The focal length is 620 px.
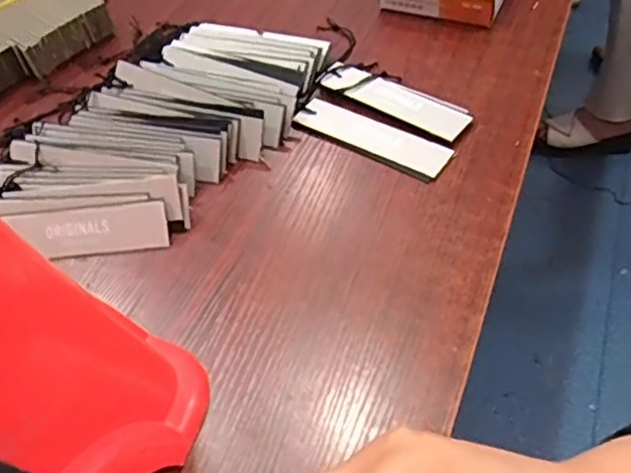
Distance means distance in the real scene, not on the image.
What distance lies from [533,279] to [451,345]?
945 millimetres

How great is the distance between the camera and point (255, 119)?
1.533ft

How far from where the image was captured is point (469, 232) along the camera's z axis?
414 millimetres

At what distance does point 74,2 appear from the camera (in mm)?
588

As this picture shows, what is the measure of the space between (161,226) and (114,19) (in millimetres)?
300

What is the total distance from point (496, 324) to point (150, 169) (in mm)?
884

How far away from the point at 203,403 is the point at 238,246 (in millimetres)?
116

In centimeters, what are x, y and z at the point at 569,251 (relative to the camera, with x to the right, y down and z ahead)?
(52.7, 3.0, 129.4)

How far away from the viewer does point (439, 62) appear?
1.745 ft

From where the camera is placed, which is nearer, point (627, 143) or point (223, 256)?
point (223, 256)

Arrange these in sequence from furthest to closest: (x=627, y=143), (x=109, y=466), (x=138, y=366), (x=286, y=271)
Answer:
(x=627, y=143)
(x=286, y=271)
(x=138, y=366)
(x=109, y=466)

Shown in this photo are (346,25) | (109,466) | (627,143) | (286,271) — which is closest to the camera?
(109,466)

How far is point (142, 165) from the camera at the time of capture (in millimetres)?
445

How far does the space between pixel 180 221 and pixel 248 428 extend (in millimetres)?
157

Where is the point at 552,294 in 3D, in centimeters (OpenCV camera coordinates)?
(46.5, 11.4, 122.1)

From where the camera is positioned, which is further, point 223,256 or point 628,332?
point 628,332

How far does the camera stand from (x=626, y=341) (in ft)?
3.812

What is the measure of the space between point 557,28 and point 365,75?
0.190 meters

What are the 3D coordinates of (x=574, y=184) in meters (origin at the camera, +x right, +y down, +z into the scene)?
(0.593, -0.119, 1.428)

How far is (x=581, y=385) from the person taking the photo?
3.636 ft

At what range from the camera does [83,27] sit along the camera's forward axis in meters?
0.581

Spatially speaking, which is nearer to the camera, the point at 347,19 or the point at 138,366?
the point at 138,366

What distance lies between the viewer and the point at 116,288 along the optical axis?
423mm
